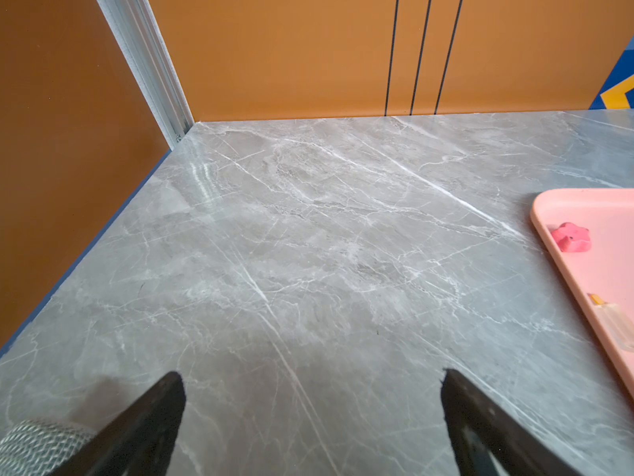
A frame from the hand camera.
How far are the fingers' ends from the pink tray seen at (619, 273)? 23.3 centimetres
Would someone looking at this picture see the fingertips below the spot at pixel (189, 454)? no
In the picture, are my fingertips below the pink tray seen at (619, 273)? yes
